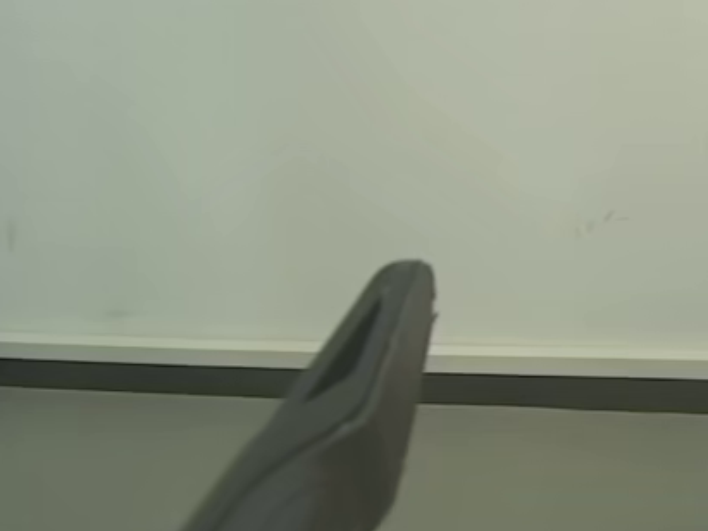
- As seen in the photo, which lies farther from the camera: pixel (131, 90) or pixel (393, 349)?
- Pixel (131, 90)
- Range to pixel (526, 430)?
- 788 mm
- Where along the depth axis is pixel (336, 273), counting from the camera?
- 808 mm
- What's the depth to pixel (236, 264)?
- 844 mm
